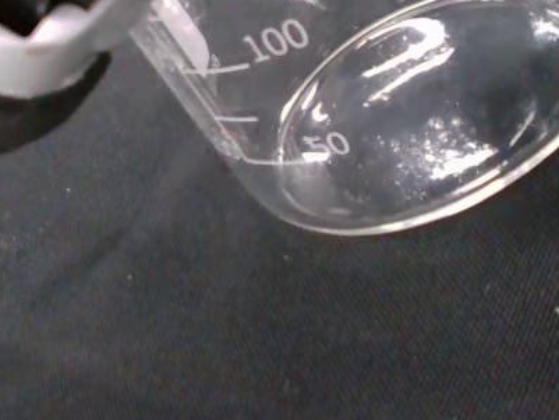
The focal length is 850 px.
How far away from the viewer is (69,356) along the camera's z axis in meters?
0.152

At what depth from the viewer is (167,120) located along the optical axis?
18.8 centimetres

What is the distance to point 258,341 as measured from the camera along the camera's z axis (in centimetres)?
13.3

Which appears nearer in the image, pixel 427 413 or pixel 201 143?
pixel 427 413

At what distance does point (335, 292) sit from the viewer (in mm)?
132

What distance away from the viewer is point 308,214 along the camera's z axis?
0.146m

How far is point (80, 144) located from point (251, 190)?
0.060m

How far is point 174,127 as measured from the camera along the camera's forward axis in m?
0.184

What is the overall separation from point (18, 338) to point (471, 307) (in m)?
0.088

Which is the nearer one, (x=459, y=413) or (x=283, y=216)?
(x=459, y=413)

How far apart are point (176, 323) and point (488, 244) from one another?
54 millimetres

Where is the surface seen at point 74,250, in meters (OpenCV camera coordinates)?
(-0.041, 0.008, 0.172)

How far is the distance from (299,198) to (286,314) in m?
0.024

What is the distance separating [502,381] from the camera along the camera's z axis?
11.0 cm

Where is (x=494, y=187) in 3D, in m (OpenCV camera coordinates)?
(0.033, -0.003, 0.131)

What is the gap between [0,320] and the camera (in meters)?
0.169

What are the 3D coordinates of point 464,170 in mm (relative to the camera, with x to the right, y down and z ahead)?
(29, -6, 136)

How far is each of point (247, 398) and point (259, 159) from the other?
0.047 m

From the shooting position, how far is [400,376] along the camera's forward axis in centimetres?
11.7
